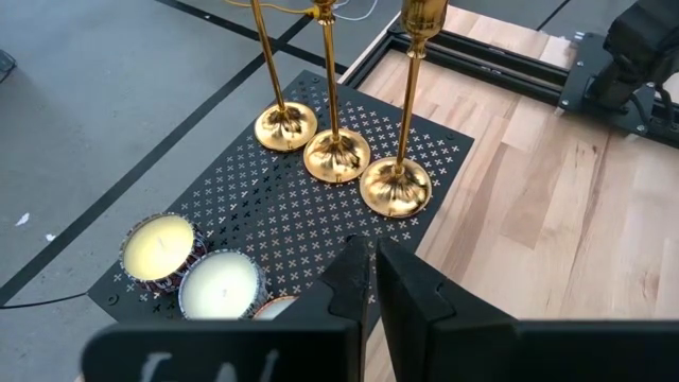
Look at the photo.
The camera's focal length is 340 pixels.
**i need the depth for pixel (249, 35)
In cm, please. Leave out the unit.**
203.2

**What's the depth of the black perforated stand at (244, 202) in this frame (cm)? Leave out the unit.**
32.7

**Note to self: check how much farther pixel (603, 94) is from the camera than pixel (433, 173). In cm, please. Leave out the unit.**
17.8

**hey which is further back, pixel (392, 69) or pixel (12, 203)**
pixel (12, 203)

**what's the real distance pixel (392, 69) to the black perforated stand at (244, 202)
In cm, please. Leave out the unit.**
41.4

